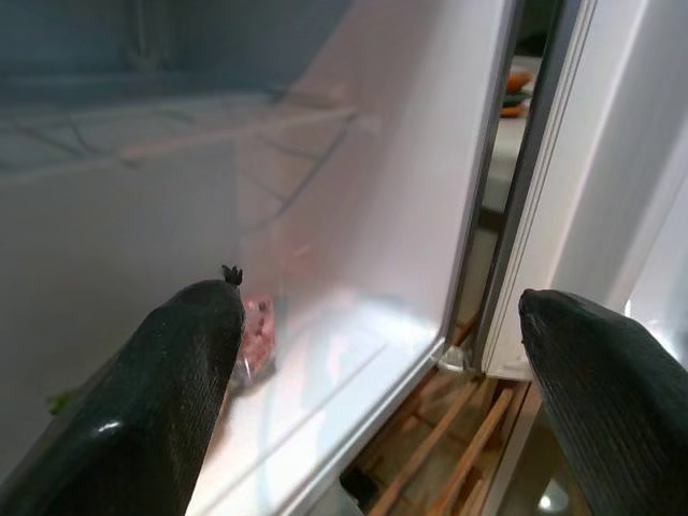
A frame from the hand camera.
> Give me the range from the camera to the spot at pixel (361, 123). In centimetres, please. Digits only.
37.1
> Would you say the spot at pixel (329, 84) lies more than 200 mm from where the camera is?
Yes.
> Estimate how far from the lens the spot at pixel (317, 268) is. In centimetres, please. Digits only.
46.2
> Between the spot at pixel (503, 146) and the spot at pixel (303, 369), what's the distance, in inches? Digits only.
9.2
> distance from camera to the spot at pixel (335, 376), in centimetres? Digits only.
36.2
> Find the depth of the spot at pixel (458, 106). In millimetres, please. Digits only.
320
